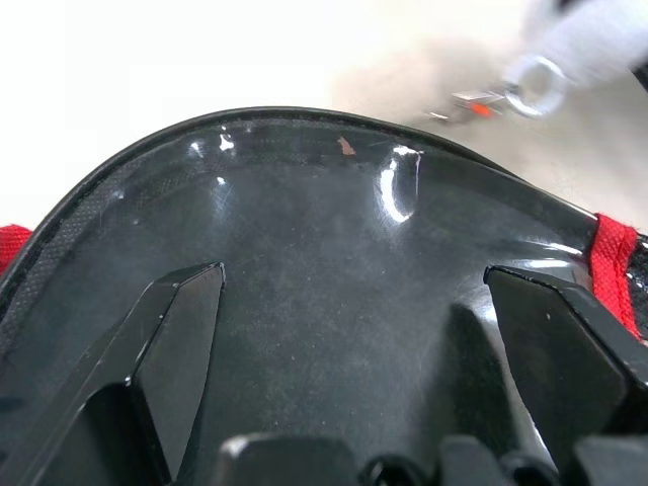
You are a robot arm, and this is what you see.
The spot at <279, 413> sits 0.09 metres from the camera.
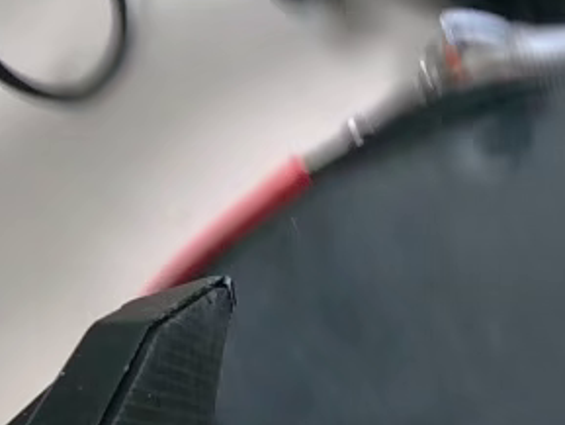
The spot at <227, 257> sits 0.20 metres from the camera.
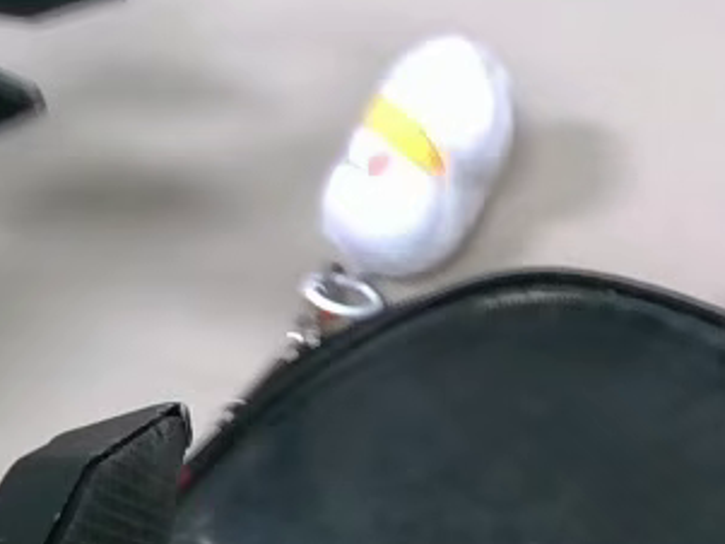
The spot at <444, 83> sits 0.30 metres from the camera.
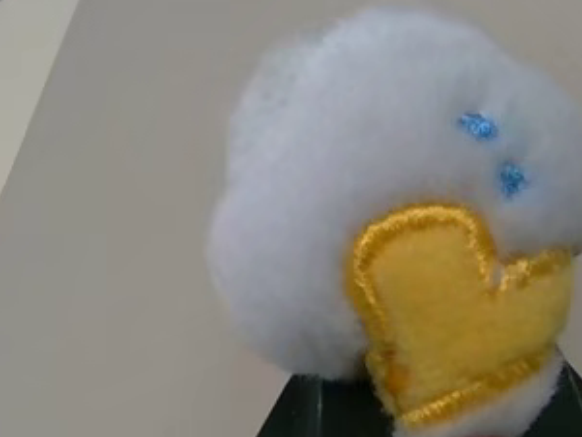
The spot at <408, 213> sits 0.07 metres from the camera.
